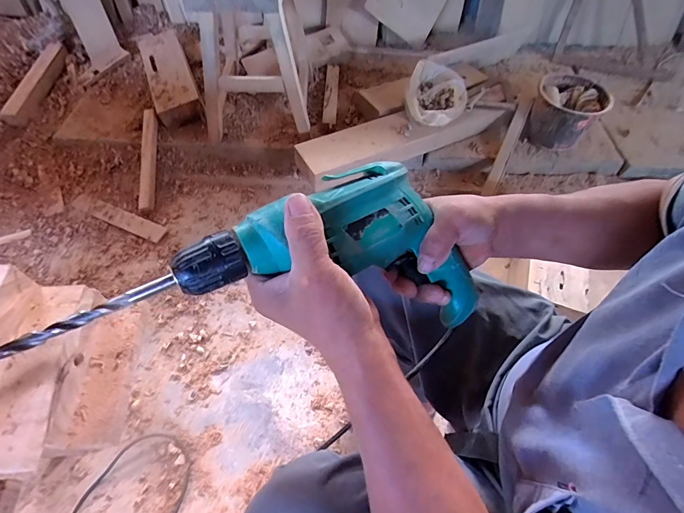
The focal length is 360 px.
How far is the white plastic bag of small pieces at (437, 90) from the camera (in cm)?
119.9
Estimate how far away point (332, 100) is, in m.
1.383
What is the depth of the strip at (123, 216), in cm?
116.2
